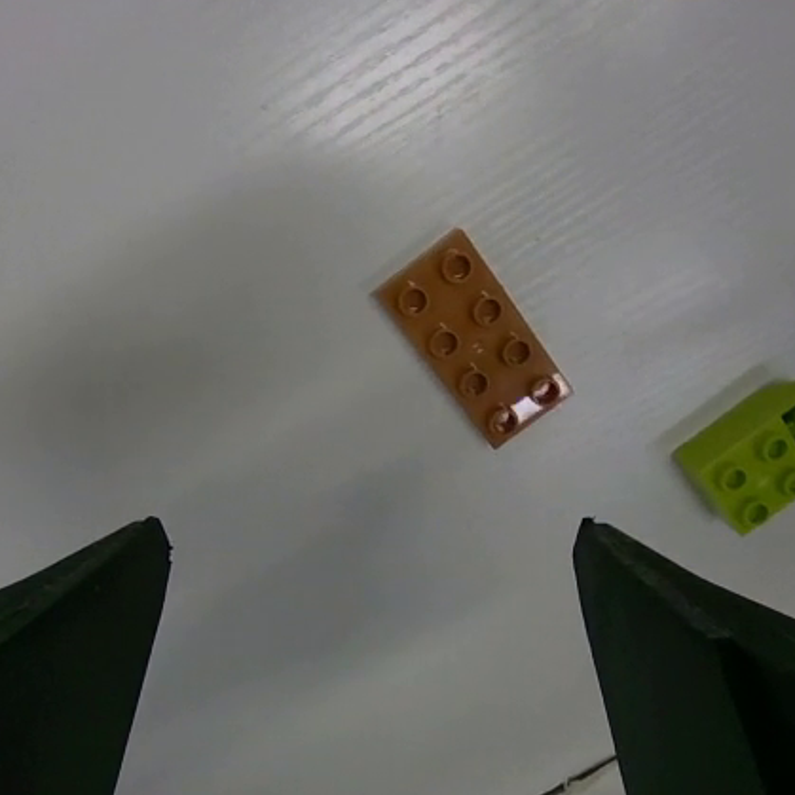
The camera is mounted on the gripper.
(1) State whether the fingertips appear to the right or left of the orange-brown lego at 471,336 in the image.
Solution: left
(2) In terms of the image's left and right, which way does the lime green lego at 765,456 go to reach the orange-brown lego at 471,336?
Solution: left
(3) To get to the orange-brown lego at 471,336, what vertical direction in the photo does the lime green lego at 765,456 need to move in?
Solution: up
